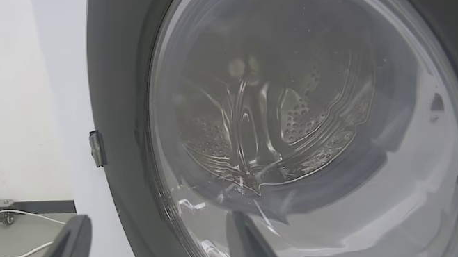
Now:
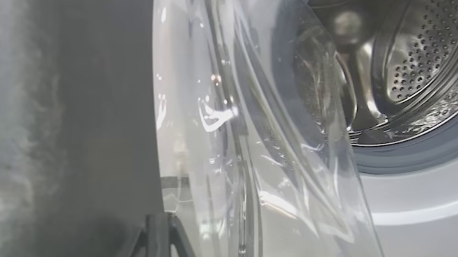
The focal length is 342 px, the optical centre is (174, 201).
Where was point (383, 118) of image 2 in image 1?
[278, 156]
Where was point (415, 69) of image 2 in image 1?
[304, 115]
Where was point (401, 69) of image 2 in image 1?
[293, 114]
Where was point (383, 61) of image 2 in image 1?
[277, 106]
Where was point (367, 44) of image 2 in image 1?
[264, 90]
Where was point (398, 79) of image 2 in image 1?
[290, 122]
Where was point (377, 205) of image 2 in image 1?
hidden
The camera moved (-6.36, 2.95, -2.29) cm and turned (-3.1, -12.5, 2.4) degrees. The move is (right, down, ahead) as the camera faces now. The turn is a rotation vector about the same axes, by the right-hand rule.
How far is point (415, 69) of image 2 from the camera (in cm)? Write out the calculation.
In image 1: (304, 115)
Lens distortion: too large to triangulate
Estimated depth: about 74.0 cm
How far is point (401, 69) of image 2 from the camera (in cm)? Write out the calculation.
In image 1: (293, 114)
Lens distortion: too large to triangulate
Estimated depth: about 74.9 cm
